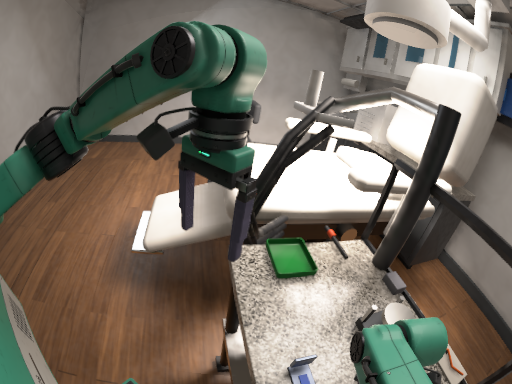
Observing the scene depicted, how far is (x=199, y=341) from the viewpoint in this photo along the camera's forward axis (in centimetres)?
118.0

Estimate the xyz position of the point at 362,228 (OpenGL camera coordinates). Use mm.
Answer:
(721, -247, -1468)

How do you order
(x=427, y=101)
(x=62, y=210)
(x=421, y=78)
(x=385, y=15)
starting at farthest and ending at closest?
1. (x=62, y=210)
2. (x=421, y=78)
3. (x=385, y=15)
4. (x=427, y=101)

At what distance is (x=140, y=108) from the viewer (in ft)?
0.652

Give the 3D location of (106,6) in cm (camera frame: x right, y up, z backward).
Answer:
(-245.6, 304.7, -243.6)

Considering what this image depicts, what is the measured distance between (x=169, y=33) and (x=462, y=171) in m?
2.103

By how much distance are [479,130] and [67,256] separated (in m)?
3.433

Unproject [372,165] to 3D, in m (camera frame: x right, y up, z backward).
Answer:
(0.840, 0.191, -1.546)

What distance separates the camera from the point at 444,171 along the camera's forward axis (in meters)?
1.356

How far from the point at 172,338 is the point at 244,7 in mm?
4310

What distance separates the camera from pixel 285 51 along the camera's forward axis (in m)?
3.522

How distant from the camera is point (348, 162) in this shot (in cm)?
173.8

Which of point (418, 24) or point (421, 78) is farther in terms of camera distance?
point (421, 78)

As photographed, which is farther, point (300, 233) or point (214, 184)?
point (214, 184)

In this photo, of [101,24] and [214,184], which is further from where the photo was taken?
[101,24]

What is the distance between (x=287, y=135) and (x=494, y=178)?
2.516 metres

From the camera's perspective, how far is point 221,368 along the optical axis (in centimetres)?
101.3

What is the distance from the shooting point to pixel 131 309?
124.9 cm

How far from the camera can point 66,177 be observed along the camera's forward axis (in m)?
2.395

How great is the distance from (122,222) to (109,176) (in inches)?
40.80

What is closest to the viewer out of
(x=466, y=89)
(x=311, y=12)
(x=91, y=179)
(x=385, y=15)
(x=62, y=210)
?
(x=385, y=15)

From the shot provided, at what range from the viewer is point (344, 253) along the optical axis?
69.4 cm

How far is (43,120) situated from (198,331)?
55.02 inches
